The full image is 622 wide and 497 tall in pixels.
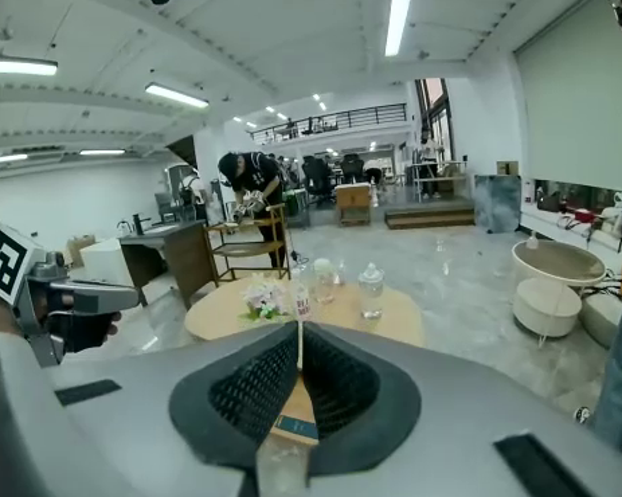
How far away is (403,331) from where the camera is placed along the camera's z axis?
2.068 feet

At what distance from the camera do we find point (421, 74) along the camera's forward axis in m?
2.587

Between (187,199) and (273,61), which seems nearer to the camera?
(273,61)

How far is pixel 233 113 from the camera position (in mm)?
3631

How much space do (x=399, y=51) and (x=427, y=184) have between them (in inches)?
102.24

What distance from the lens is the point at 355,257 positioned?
2.380 m

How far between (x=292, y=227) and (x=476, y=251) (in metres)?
3.158

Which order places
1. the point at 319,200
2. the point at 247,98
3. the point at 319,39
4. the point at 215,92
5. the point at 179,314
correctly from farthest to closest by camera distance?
the point at 319,200, the point at 247,98, the point at 215,92, the point at 319,39, the point at 179,314

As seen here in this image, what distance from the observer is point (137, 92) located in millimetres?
2048

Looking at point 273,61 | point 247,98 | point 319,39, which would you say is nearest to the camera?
point 319,39

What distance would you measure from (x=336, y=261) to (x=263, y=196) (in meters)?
1.135

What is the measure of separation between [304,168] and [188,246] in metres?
3.420

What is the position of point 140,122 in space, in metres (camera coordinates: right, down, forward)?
(-3.758, -2.662, 3.126)

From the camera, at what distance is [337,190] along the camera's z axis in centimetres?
346.1

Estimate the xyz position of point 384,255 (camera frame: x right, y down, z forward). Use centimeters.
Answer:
(85.4, 9.4, 229.4)

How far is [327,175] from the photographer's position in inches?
170.87

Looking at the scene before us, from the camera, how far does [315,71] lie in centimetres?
277.4

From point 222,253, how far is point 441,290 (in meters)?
1.864

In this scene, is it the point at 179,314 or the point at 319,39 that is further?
the point at 319,39

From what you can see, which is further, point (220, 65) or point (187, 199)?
point (187, 199)

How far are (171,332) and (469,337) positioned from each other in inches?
81.40

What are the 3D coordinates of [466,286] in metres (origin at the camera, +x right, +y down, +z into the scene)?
(1.273, 0.339, 1.447)

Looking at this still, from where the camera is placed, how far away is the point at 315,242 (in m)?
3.110
